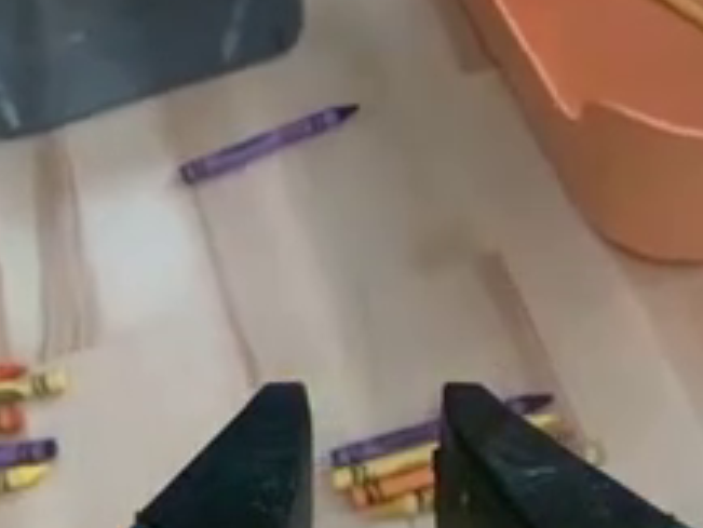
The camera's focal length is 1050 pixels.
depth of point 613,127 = 36.5 cm
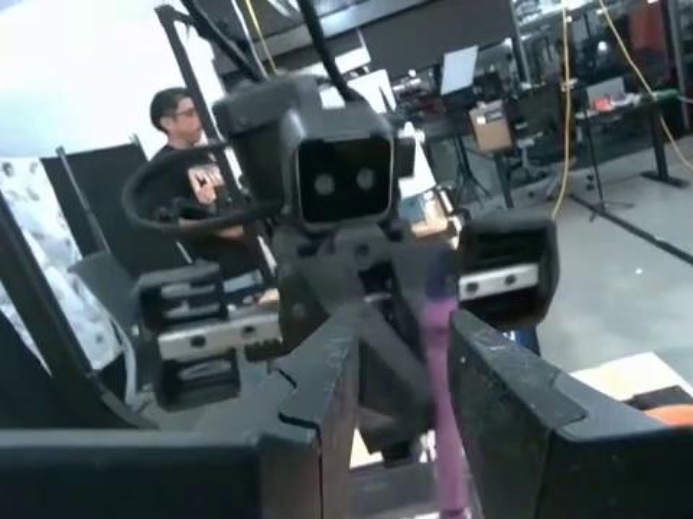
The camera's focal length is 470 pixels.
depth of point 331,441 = 6.4 cm
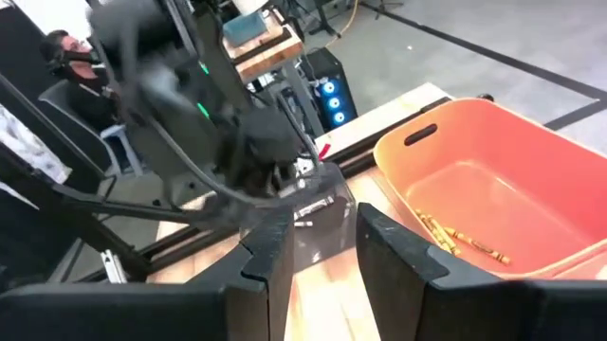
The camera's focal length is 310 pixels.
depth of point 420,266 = 6.5 cm
